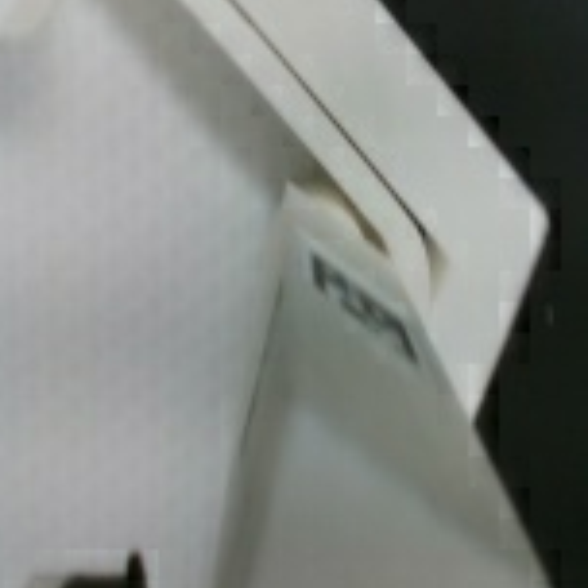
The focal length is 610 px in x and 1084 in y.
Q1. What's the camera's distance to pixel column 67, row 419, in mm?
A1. Approximately 194 mm.

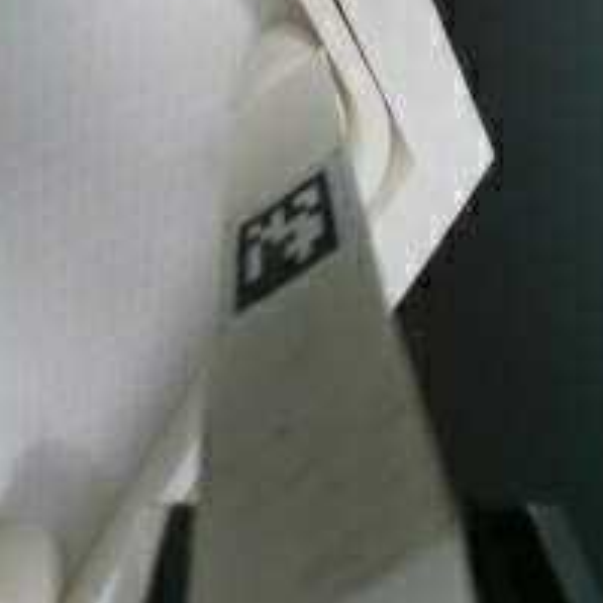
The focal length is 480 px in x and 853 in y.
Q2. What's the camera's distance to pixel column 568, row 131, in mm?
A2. Approximately 190 mm.

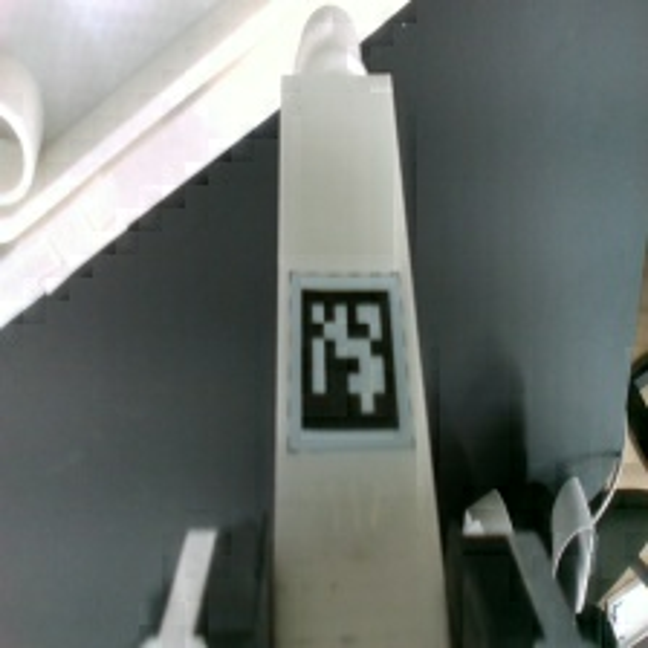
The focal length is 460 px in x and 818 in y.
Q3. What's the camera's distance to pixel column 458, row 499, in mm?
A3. Approximately 504 mm.

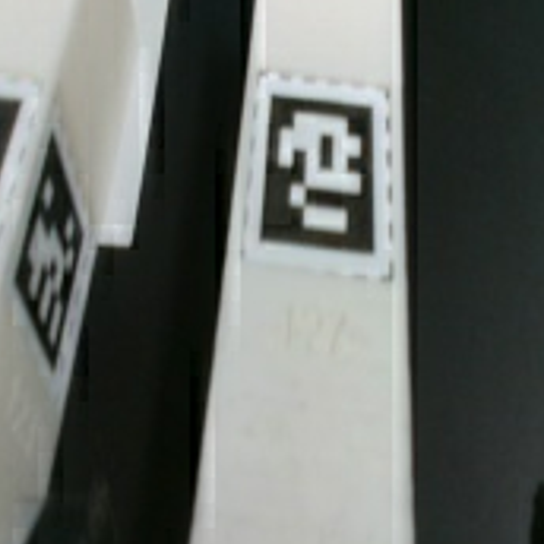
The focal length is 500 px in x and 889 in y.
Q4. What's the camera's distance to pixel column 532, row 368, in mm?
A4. Approximately 111 mm.

